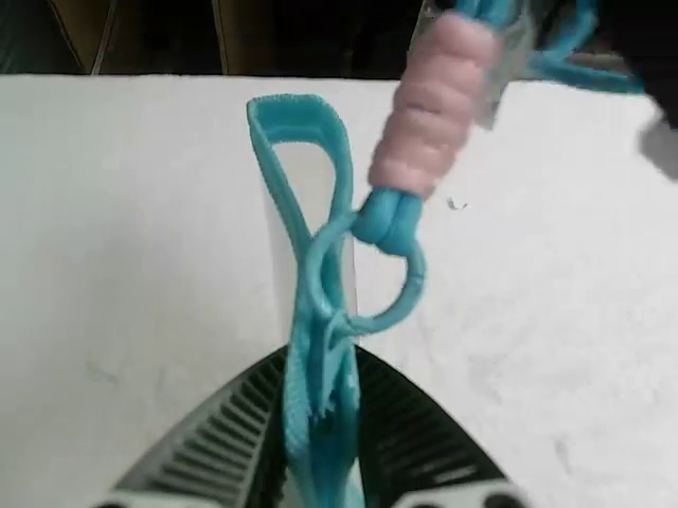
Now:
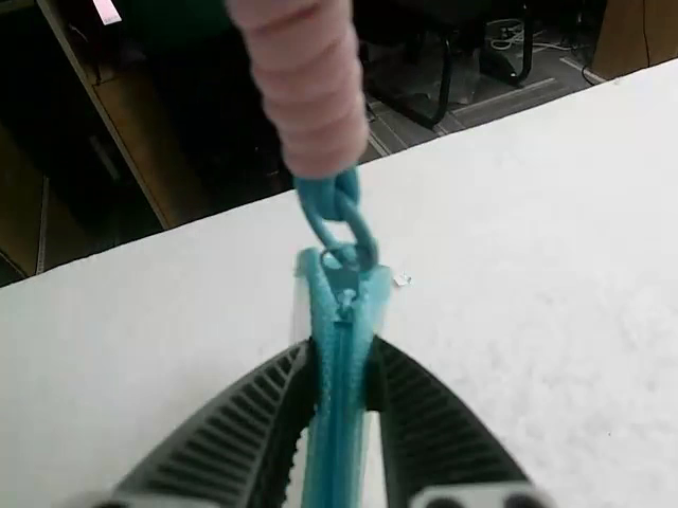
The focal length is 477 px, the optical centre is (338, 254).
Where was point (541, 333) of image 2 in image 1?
[562, 288]
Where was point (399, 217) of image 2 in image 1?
[476, 144]
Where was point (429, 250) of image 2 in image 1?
[493, 183]
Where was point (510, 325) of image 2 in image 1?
[538, 272]
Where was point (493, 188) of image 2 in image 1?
[571, 149]
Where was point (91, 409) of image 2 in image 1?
[163, 208]
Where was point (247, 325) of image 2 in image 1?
[312, 188]
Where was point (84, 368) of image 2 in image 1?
[161, 172]
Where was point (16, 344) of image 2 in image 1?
[102, 128]
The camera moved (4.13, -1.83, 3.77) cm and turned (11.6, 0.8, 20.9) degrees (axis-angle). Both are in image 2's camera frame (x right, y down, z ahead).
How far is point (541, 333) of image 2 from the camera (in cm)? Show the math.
Match in image 1: (562, 288)
Lens distortion: small
With the camera's turn undone = (562, 288) rotated by (-11.6, -0.8, -20.9) degrees = (573, 302)
Disparity in x = 573 − 541 = 32 px
Pixels from centre = 573 − 338 = 235 px
Depth = (focal length × move right − pixels from centre × move ahead) ÷ disparity = (477 × 4.13 − 235 × 3.77) ÷ 32 = (1970.01 − 885.95) ÷ 32 = 1084.06 ÷ 32 = 33.9 cm
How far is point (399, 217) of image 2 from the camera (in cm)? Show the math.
Match in image 1: (476, 144)
Lens distortion: small
With the camera's turn undone = (476, 144) rotated by (-11.6, -0.8, -20.9) degrees = (435, 202)
Disparity in x = 435 − 399 = 36 px
Pixels from centre = 435 − 338 = 97 px
Depth = (focal length × move right − pixels from centre × move ahead) ÷ disparity = (477 × 4.13 − 97 × 3.77) ÷ 36 = (1970.01 − 365.69) ÷ 36 = 1604.32 ÷ 36 = 44.6 cm
